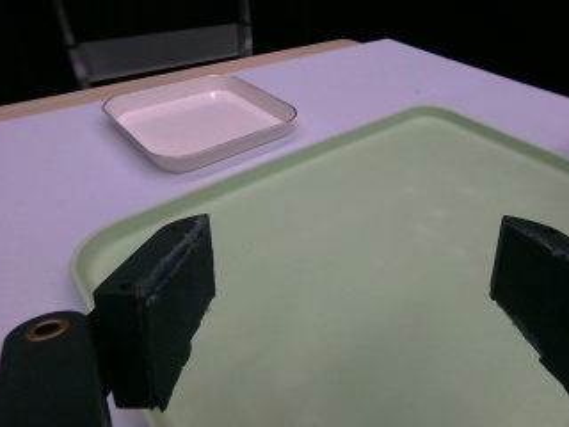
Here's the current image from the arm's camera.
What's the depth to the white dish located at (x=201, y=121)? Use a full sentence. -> The z-distance from the camera to the white dish located at (x=201, y=121) is 16.2 inches.
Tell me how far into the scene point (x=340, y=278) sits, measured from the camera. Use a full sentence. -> From the lens, point (x=340, y=278) is about 9.5 inches away.
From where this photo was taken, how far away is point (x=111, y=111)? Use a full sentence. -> Point (x=111, y=111) is at a depth of 16.0 inches.
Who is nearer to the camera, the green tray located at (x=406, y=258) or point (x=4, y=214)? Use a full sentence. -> Comparing the green tray located at (x=406, y=258) with point (x=4, y=214), the nearer to the camera is the green tray located at (x=406, y=258).
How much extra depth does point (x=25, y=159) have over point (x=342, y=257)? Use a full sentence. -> Along the optical axis, point (x=25, y=159) is offset behind point (x=342, y=257) by 3.9 inches.
